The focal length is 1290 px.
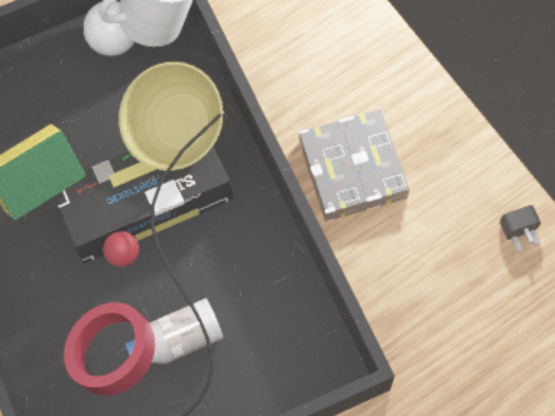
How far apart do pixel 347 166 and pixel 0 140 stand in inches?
16.60

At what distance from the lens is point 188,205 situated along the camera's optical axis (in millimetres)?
1476

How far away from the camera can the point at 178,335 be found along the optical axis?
4.650ft

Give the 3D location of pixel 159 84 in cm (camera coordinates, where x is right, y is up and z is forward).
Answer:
(-13.7, 14.4, 149.3)

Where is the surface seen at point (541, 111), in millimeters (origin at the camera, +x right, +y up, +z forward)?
(526, 192, 2589)

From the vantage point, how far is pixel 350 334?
4.801ft

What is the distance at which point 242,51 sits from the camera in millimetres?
1592

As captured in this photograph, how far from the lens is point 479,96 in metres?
2.603

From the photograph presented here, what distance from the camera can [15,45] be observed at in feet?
5.235

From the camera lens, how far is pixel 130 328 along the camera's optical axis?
1.470 metres

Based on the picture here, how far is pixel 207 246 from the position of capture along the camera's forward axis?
4.932 feet

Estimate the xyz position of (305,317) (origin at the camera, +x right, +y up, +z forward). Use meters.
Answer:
(0.032, -0.125, 1.473)

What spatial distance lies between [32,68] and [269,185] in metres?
0.333

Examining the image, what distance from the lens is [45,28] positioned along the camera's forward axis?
1.597 m
